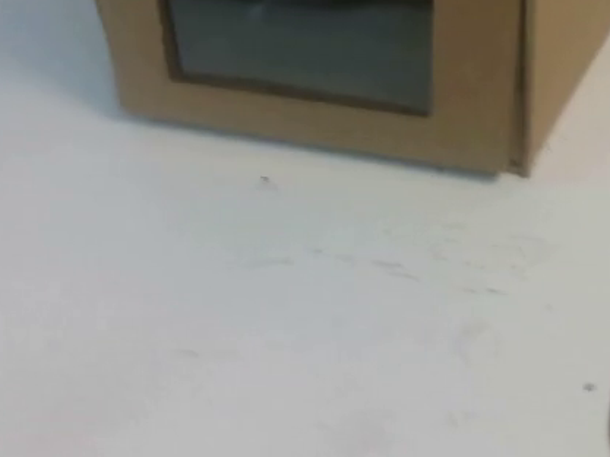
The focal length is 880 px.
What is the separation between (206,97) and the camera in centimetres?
56.7

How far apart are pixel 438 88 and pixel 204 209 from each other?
0.499ft

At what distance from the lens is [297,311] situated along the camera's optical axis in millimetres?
438

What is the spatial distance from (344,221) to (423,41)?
0.108 metres

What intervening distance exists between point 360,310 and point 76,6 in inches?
19.14

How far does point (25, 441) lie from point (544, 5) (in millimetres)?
320

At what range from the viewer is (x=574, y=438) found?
35.9cm

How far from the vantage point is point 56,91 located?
0.662 meters

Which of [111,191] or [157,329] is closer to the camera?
[157,329]

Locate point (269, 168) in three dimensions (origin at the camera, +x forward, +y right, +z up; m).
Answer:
(0.545, -0.022, 0.037)

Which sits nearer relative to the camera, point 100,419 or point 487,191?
point 100,419

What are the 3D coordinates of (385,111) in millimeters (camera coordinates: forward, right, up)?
(510, 47, 68)

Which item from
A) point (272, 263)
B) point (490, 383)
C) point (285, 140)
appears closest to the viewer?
point (490, 383)

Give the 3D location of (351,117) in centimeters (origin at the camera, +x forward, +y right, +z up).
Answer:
(52.3, 2.8, 6.6)

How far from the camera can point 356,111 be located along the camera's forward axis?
0.518 m

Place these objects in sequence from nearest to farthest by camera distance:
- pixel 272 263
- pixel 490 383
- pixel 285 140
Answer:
pixel 490 383
pixel 272 263
pixel 285 140

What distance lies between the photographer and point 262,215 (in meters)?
0.506

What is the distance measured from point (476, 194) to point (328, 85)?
11.1 cm

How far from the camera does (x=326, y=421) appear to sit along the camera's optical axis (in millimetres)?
381

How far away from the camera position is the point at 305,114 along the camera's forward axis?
1.766 ft

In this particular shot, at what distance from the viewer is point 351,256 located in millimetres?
468

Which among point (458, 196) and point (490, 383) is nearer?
point (490, 383)

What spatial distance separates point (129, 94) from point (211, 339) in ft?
0.760
